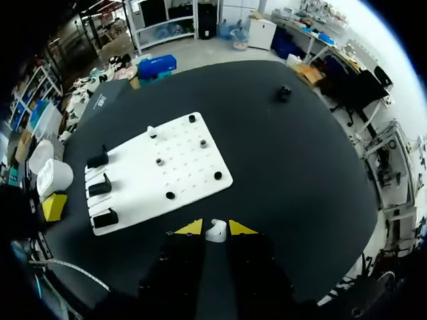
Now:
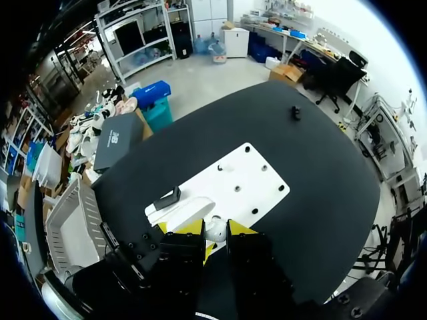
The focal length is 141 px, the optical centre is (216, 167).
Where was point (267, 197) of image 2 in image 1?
[193, 182]
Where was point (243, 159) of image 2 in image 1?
[184, 129]
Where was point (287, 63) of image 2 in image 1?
[309, 64]
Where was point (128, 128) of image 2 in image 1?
[115, 93]
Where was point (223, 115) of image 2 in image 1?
[188, 83]
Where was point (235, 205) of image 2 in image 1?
[149, 181]
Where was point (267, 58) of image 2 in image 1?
[290, 55]
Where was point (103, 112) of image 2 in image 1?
[100, 76]
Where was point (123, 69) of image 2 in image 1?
[142, 40]
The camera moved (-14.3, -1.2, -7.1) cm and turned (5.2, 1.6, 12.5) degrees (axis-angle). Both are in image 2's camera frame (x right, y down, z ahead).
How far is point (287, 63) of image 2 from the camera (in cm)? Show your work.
In image 1: (309, 64)
Lens distortion: too large to triangulate
Depth ≈ 168.9 cm
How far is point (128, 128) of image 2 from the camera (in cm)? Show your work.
In image 1: (115, 93)
Lens distortion: too large to triangulate
Depth ≈ 57.1 cm
